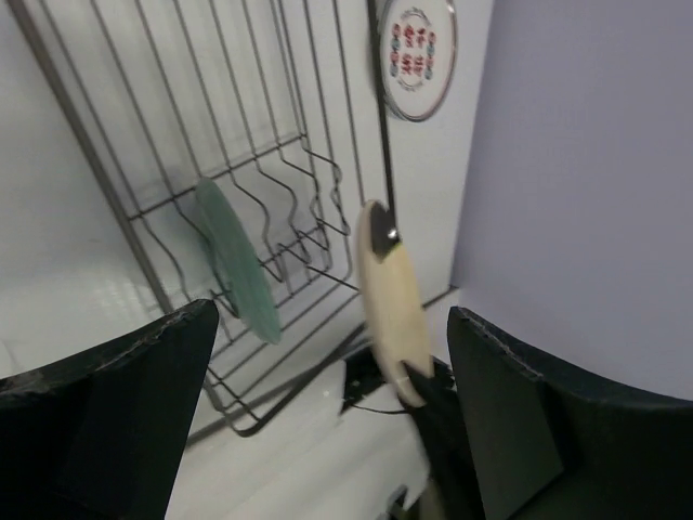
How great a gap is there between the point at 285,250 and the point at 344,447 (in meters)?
0.425

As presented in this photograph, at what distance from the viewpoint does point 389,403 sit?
824mm

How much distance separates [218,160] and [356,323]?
0.355m

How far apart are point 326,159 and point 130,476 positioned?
17.29 inches

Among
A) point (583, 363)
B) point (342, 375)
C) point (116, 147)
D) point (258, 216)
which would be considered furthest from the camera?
point (583, 363)

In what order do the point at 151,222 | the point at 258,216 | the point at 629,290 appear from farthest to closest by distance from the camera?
the point at 629,290 → the point at 258,216 → the point at 151,222

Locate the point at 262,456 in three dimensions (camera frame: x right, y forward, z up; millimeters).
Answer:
(-113, 567, -258)

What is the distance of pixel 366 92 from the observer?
0.528m

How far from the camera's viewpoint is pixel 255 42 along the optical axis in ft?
1.278

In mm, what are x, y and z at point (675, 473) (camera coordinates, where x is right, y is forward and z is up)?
(39, 49, -25)

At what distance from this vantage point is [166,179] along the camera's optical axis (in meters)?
0.361

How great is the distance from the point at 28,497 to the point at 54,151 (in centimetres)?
29.9

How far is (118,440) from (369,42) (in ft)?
1.713

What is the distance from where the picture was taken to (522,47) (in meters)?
0.734

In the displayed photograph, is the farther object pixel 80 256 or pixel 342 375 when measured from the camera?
pixel 342 375

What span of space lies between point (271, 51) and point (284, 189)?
13.7cm

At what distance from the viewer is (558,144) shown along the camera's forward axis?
0.740 meters

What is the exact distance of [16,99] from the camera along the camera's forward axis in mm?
273

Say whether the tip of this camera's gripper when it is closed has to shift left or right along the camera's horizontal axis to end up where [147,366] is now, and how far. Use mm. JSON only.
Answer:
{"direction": "left", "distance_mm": 41}

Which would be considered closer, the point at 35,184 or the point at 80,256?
the point at 35,184

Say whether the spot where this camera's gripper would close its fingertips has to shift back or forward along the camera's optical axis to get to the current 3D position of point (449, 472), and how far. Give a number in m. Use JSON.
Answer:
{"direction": "forward", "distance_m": 0.108}

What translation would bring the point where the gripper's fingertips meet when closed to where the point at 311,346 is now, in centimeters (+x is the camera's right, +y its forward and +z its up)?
(-4.3, 44.0, -9.7)

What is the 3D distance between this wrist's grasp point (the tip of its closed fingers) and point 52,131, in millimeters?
267

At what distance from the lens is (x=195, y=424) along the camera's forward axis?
18.48 inches

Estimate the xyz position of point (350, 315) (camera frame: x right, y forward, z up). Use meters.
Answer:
(0.006, 0.642, -0.078)

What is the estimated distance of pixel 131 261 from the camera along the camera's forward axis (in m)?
0.361

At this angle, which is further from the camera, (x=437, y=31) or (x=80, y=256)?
(x=437, y=31)
